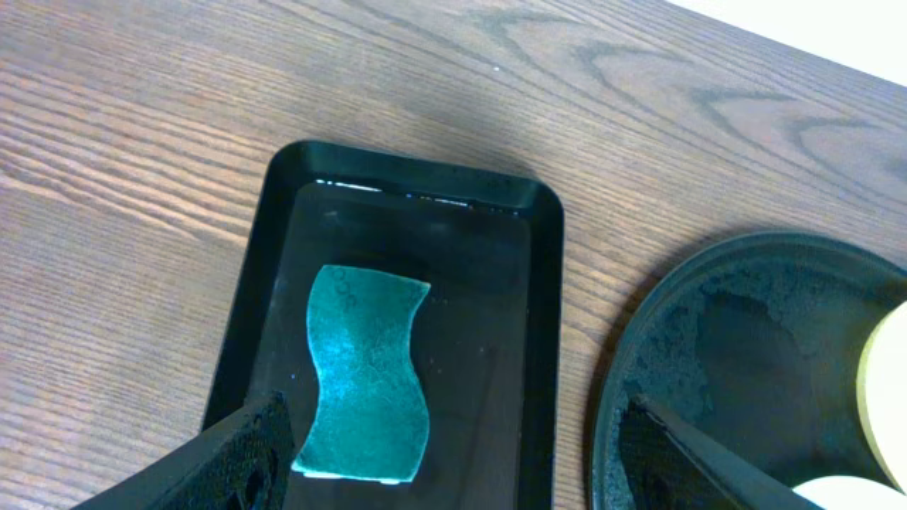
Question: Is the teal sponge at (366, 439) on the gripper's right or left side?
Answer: Left.

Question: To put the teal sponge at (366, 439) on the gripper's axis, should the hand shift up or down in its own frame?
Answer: Down.

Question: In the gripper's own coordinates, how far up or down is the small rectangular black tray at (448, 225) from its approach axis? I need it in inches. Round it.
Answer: Down: 2 inches.

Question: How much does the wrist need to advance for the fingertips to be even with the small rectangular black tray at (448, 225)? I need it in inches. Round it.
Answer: 9 inches.

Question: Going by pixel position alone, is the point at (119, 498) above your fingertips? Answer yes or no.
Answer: No.

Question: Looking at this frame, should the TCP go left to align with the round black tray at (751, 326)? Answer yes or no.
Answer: No.

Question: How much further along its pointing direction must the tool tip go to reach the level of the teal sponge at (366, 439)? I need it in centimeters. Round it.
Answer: 11 centimeters.

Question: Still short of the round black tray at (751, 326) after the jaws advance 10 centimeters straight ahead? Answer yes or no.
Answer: Yes.

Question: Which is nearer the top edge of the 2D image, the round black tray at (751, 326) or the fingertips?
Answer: The round black tray at (751, 326).

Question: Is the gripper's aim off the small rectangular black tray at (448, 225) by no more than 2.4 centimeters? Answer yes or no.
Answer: No.

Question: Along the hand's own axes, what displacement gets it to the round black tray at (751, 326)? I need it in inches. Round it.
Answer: Right: 9 inches / down: 5 inches / forward: 8 inches.

